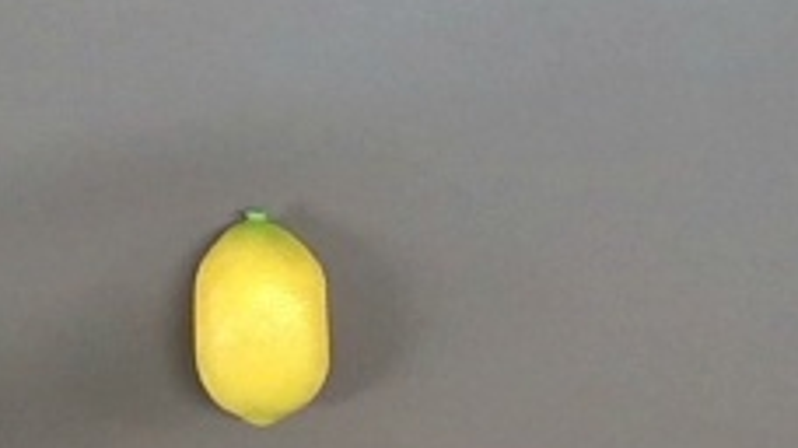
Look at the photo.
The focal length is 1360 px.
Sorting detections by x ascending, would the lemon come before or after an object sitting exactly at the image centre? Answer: Before
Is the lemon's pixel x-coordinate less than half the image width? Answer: Yes
